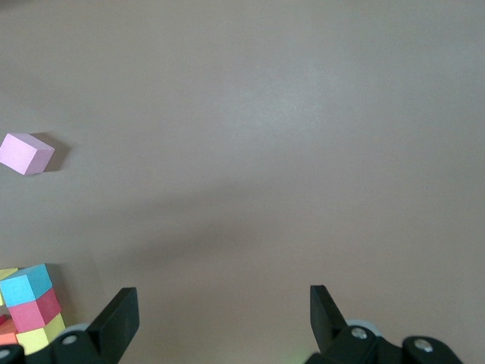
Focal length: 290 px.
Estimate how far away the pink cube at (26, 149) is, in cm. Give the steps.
Real size ≈ 8.5 cm
Opposite edges: (15, 171), (34, 135)
Size in pixels = √((34 - 15)² + (171 - 135)²) = 41 px
Depth = focal length · real size / size in pixels = 290 · 8.5 / 41 = 60.1 cm
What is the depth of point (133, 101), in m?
0.616
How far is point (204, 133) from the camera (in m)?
0.627
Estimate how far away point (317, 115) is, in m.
0.626
